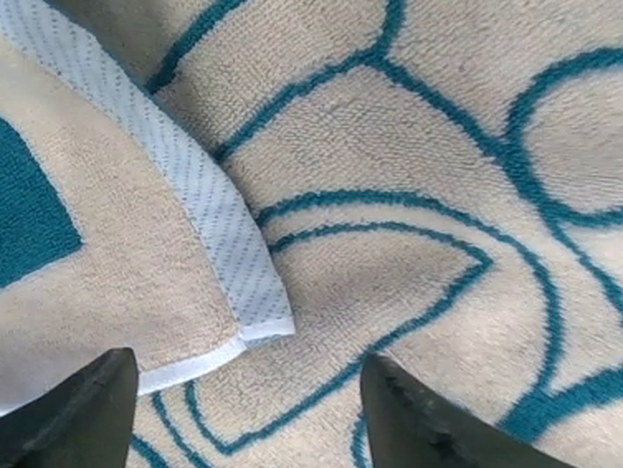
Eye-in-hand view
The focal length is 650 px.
Looking at this photo, what's the depth of point <319, 162>?
(A) 31.4 cm (B) 10.9 cm (C) 18.5 cm
Answer:
(C) 18.5 cm
Looking at this photo, what's the depth of point <549, 204>?
(A) 10.0 cm (B) 17.8 cm
Answer:
(B) 17.8 cm
Looking at this photo, what's the depth of point <430, 210>?
(A) 9.3 cm (B) 18.4 cm (C) 72.1 cm (D) 36.4 cm
Answer:
(B) 18.4 cm
Looking at this photo, what's the depth of point <531, 460>?
(A) 1.9 cm (B) 8.7 cm (C) 18.6 cm (D) 4.1 cm
Answer:
(B) 8.7 cm
Looking at this photo, what's the depth of point <61, 444>?
(A) 3.2 cm (B) 9.2 cm (C) 5.4 cm
Answer:
(B) 9.2 cm
Looking at this photo, what's the depth of point <352, 255>?
(A) 19.1 cm (B) 8.6 cm (C) 5.8 cm (D) 12.8 cm
Answer:
(A) 19.1 cm
